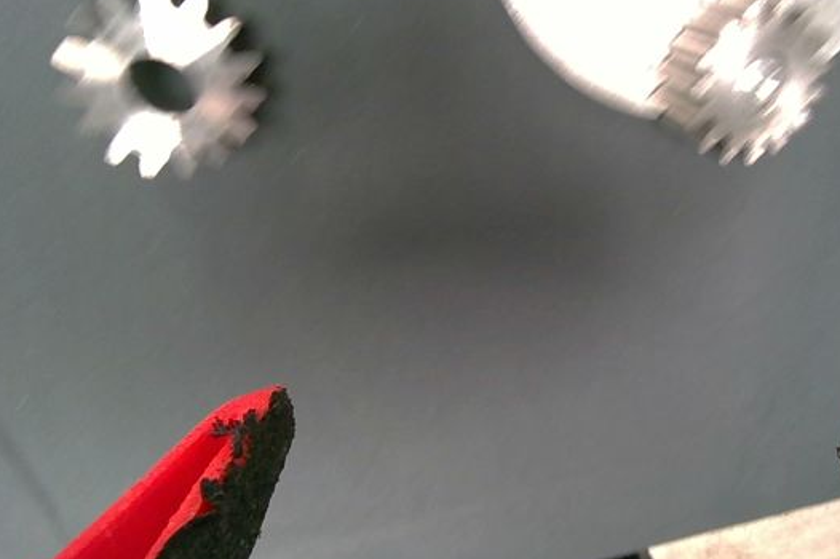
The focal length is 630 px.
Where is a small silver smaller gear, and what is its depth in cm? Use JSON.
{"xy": [126, 34], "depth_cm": 13.9}
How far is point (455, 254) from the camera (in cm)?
21.2
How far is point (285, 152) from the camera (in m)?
0.182
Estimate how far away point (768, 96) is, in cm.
17.2
